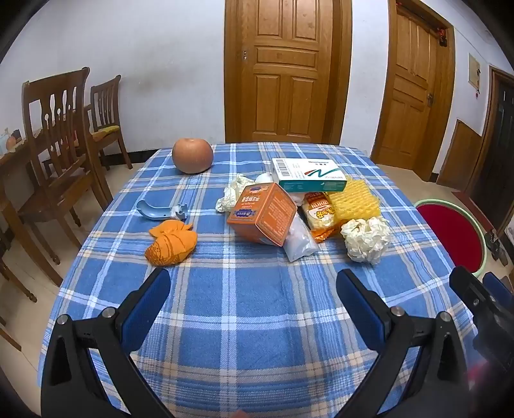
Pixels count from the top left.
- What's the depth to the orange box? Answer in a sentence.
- It's roughly 173 mm from the lens.
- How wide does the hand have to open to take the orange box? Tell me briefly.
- Best guess: 59 mm.
